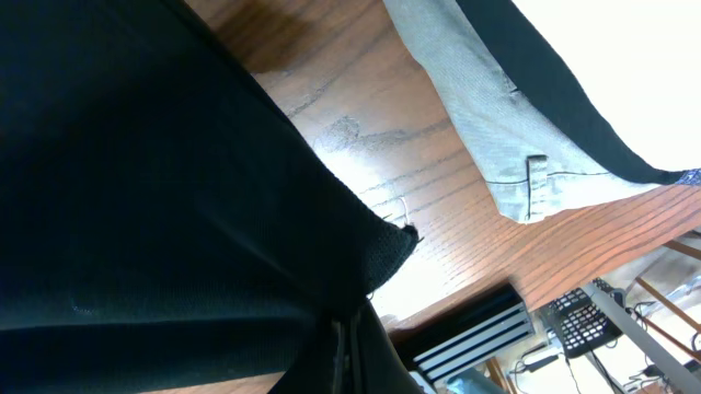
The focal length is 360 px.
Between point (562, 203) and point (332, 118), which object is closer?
point (332, 118)

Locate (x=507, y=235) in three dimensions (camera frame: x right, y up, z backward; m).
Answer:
(0.120, -0.030, -0.265)

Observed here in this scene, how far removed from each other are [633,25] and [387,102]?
10.6 cm

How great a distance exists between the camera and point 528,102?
17.1cm

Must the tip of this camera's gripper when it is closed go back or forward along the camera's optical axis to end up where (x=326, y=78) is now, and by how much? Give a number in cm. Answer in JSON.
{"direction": "forward", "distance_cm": 7.8}

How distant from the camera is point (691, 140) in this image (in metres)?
0.182

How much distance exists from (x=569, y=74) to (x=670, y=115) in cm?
6.4

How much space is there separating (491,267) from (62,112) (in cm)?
28.7

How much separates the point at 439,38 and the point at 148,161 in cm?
14.5

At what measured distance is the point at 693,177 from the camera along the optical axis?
209mm

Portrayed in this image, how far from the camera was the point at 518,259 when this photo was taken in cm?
28.4

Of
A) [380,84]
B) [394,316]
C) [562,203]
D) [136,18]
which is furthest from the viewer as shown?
[394,316]

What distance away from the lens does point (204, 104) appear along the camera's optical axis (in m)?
0.162

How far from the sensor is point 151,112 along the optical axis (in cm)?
16.1

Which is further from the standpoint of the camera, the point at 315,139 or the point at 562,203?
the point at 562,203

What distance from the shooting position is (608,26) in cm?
14.1

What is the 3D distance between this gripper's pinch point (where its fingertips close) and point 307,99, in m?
0.118

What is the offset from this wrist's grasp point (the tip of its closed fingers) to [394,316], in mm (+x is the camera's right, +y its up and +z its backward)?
(39, -64, -194)

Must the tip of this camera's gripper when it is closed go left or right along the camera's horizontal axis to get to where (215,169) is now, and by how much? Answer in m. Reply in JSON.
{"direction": "left", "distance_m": 0.062}

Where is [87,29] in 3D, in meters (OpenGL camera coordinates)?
(-0.103, 0.066, -0.140)

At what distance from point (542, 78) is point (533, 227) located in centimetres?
14.2

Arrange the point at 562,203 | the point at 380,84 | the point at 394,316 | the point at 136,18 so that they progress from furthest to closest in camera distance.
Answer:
the point at 394,316 > the point at 562,203 > the point at 380,84 > the point at 136,18

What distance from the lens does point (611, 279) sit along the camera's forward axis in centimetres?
187.1

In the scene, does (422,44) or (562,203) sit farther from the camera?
(562,203)

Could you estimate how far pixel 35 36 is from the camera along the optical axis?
0.451 feet

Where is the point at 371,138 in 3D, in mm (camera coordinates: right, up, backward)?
(14, 31, -196)

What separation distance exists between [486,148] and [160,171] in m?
0.173
